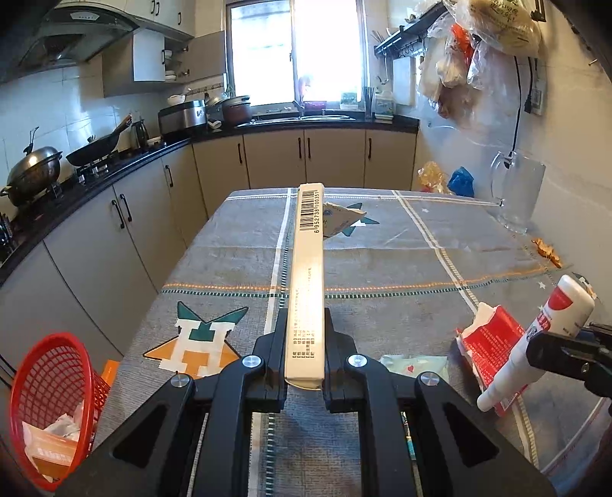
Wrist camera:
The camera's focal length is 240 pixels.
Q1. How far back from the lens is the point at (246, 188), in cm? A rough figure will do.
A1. approx. 146 cm

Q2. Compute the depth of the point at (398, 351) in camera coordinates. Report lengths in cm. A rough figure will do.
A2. approx. 17 cm

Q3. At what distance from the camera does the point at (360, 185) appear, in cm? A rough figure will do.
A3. approx. 142 cm

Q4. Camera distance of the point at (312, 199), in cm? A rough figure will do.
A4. approx. 13 cm

